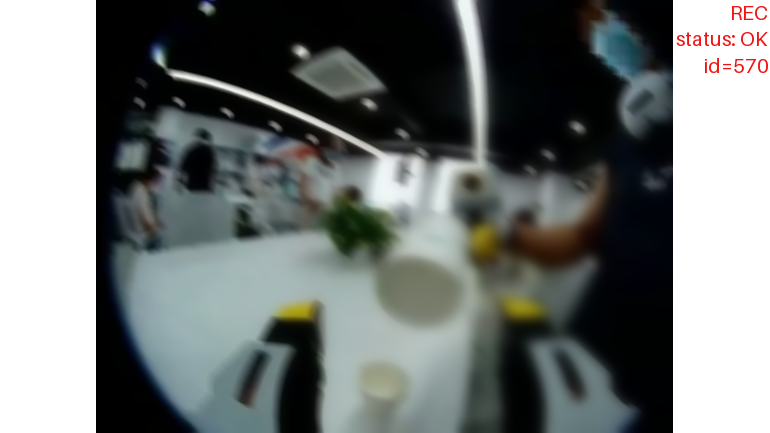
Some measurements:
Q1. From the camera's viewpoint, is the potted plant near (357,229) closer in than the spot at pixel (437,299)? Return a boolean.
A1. False

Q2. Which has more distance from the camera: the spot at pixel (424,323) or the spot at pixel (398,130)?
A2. The spot at pixel (398,130).

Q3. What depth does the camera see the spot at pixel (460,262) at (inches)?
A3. Roughly 4.6 in.

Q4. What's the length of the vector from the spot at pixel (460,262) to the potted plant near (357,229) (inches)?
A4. Roughly 27.8 in.

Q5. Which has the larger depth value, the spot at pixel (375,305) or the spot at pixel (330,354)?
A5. The spot at pixel (375,305).

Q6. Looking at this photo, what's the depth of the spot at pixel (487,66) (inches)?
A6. Roughly 62.6 in.

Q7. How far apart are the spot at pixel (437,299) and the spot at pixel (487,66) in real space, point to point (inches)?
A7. Roughly 103.3 in.

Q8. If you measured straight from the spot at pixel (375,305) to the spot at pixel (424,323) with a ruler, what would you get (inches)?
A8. Roughly 20.6 in.

